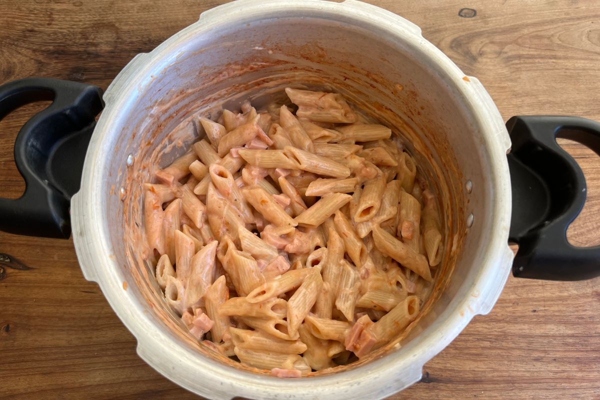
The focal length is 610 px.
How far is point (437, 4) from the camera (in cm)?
47.2
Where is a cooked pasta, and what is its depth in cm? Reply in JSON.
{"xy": [294, 234], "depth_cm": 38.9}
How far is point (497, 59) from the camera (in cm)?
46.3
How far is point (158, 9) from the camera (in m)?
0.465
